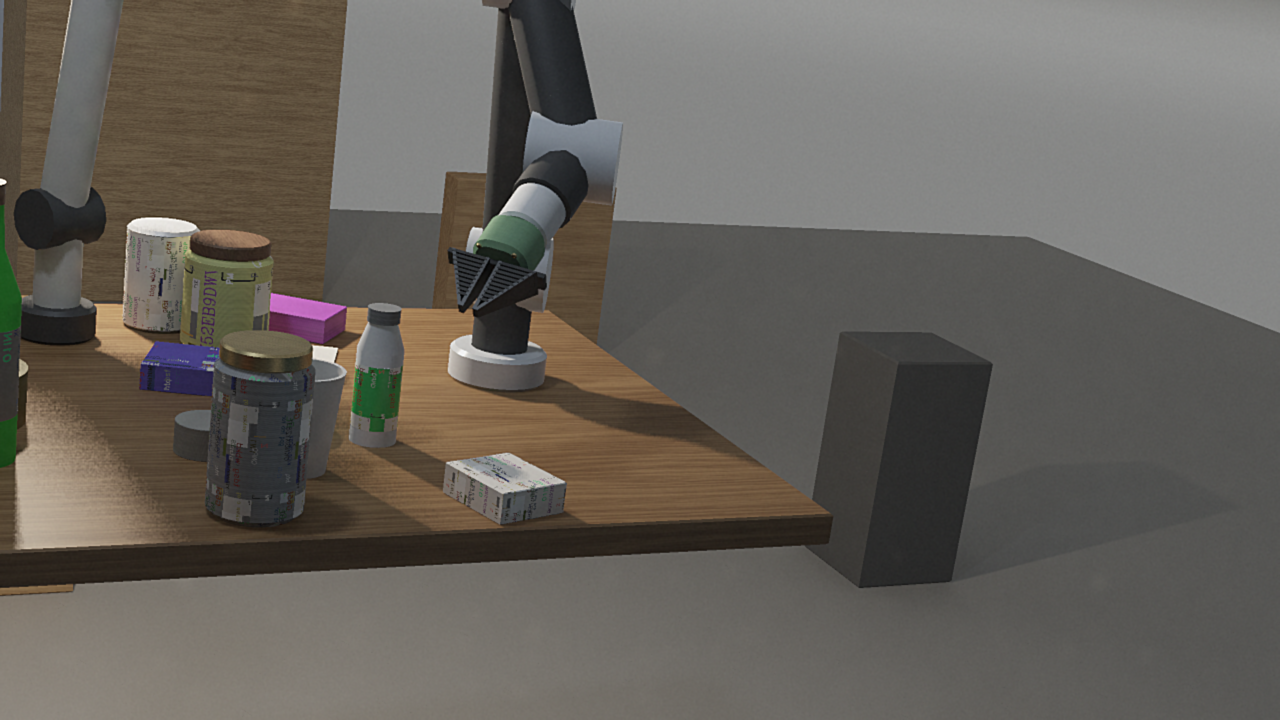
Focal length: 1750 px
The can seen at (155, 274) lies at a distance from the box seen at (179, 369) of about 0.7 feet.
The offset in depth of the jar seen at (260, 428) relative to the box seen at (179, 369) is -1.0 feet.
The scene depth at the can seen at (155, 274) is 6.0 feet.
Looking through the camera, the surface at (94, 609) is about 9.6 feet away.
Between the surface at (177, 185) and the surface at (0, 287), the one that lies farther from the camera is the surface at (177, 185).
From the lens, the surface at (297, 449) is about 4.5 feet away.
